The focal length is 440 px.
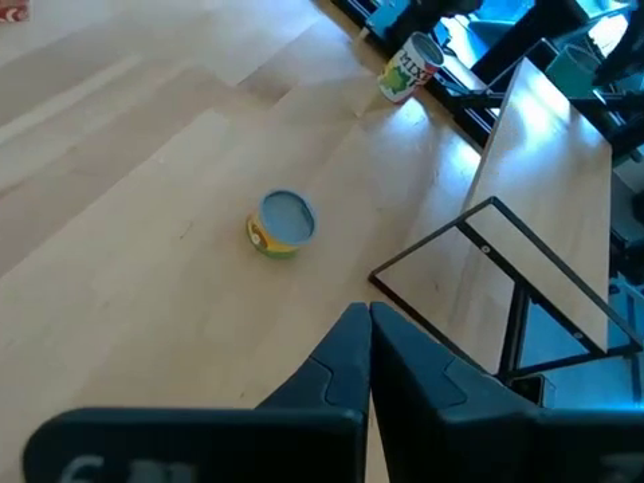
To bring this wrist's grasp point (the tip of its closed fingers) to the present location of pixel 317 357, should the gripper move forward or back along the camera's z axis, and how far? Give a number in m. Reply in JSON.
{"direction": "back", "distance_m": 0.036}

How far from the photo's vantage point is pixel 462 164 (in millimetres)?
702

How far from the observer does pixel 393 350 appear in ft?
0.256

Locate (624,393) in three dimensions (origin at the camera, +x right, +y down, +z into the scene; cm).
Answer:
(159.1, 80.1, 224.5)

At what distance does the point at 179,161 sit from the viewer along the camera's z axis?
0.437m

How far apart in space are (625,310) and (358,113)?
8.874 ft

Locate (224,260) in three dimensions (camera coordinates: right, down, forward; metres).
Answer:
(-0.093, 0.019, 0.415)

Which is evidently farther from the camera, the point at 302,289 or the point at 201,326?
the point at 302,289

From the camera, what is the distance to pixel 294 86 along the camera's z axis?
574 mm

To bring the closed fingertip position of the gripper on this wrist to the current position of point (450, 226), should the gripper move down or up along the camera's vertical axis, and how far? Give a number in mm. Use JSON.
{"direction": "up", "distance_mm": 34}

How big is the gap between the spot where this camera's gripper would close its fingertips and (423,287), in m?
0.443

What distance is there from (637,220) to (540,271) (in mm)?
3354

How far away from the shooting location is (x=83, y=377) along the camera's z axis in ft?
1.039

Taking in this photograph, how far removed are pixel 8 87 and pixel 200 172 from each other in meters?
0.177

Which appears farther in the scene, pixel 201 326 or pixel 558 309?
pixel 558 309

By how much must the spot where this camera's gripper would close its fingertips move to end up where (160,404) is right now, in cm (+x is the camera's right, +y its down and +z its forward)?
(-13.6, 10.6, 22.5)

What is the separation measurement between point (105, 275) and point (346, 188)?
0.296 metres

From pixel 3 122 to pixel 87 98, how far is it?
3.00 inches

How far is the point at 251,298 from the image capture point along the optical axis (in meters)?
0.413

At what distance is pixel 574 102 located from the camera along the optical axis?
65.6 centimetres

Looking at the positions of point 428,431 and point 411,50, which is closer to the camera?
point 428,431

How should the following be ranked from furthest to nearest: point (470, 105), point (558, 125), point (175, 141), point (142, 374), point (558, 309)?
point (470, 105) → point (558, 125) → point (175, 141) → point (558, 309) → point (142, 374)

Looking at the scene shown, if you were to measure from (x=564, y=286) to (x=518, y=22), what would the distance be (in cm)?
81.6

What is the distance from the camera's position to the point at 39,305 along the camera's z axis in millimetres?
322

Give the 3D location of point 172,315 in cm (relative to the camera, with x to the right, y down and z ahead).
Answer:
(-12.7, 6.3, 36.8)

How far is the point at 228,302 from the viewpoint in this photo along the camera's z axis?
399mm

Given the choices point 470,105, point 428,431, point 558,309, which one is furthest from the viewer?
point 470,105
